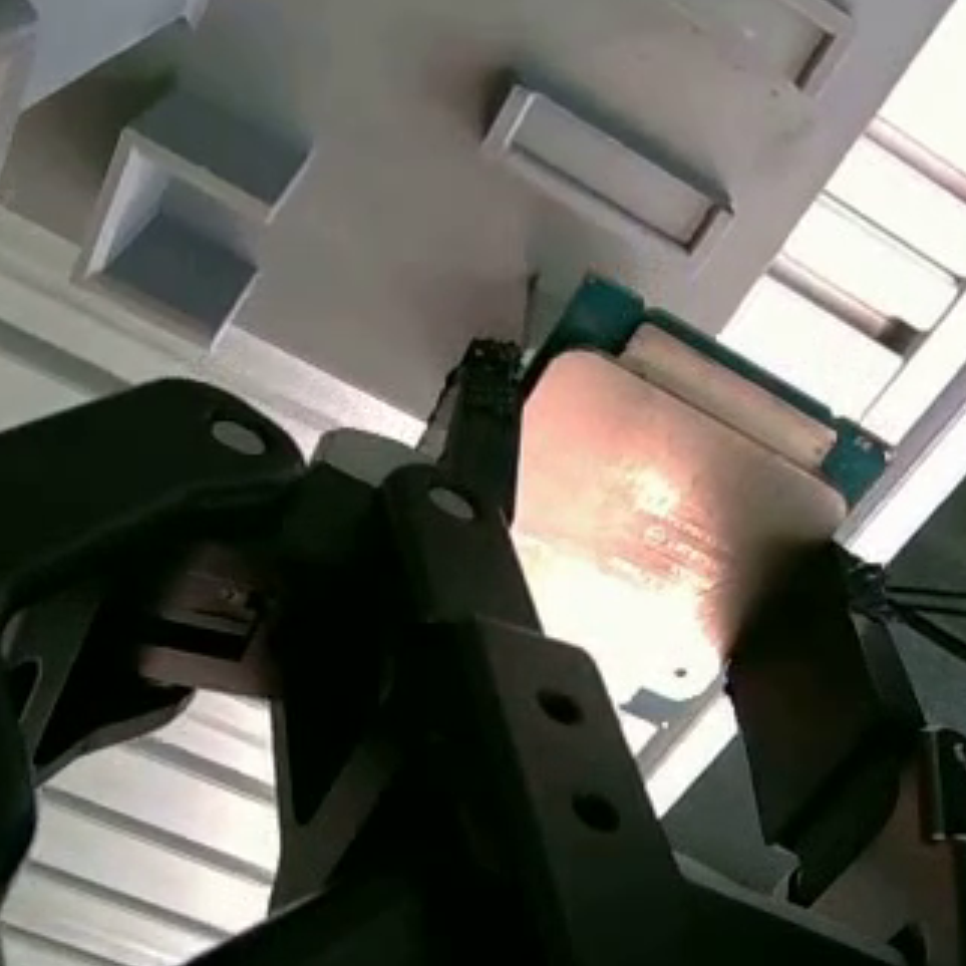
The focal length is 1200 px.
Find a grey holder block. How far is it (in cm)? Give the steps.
Location: (194, 176)
Endpoints: (138, 309), (234, 117)
Span in the image = √((234 − 138)² + (309 − 117)²) = 215 px
Physical span ≈ 4.8 cm
Distance = focal length × physical span ÷ span in the image = 1200 × 4.8 ÷ 215 = 26.8 cm
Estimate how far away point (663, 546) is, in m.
0.149
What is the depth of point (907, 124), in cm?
27.9
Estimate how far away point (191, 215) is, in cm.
28.7
